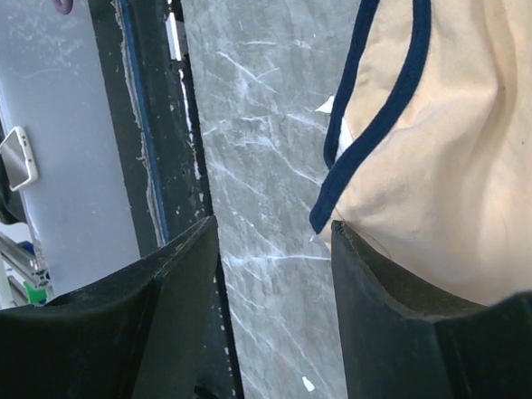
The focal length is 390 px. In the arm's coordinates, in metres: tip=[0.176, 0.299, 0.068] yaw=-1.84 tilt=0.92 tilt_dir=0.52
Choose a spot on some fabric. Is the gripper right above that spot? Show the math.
Fabric: pixel (494, 181)
Where the gripper would land: (358, 194)
Offset right in the image: about 0.064 m
Offset up in the image: about 0.023 m
Image right, in the arm's axes = (cos(yaw), sin(yaw)) = (cos(-1.84), sin(-1.84)) = (-0.266, -0.964)
Image up, in the arm's axes = (-sin(yaw), cos(yaw)) = (0.964, -0.266)
Move = offset right * image right + offset up * image up = 0.064 * (-0.266, -0.964) + 0.023 * (0.964, -0.266) = (0.005, -0.068) m
Goal = tip + move = (0.176, 0.299) + (0.005, -0.068) = (0.181, 0.231) m
Length of the move = sqrt(0.005^2 + (-0.068)^2) = 0.068 m
Lined up (within 0.02 m)? 0.068 >= 0.02, so no
